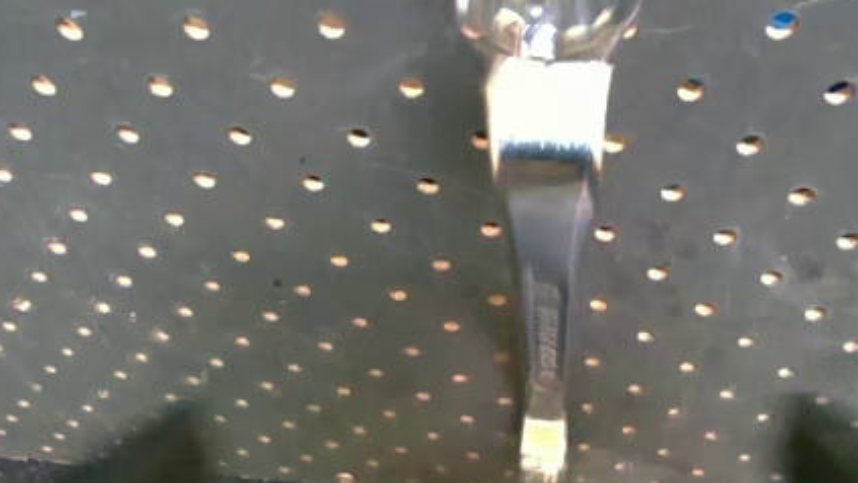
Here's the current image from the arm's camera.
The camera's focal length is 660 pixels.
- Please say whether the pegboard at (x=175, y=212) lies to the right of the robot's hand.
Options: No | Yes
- No
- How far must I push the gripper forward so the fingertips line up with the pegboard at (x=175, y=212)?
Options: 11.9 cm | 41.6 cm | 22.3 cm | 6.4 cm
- 6.4 cm
